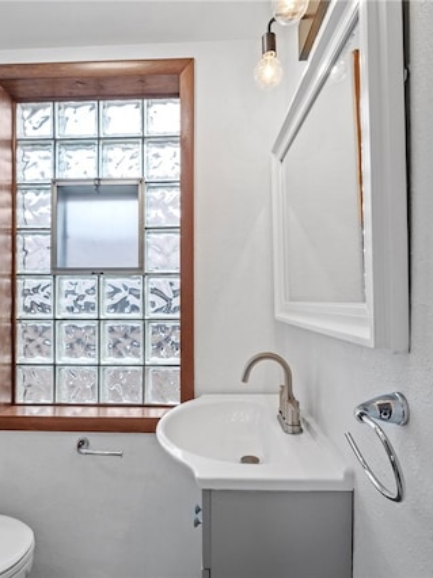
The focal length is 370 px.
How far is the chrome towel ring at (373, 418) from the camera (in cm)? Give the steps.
Edge pixels: (396, 391), (388, 500)
Actual size ≈ 16.9 cm
Apparent size = √((396 − 388)² + (500 − 391)²) = 109 px
Distance = focal length × actual size / apparent size = 370 × 16.9 / 109 = 57.4 cm
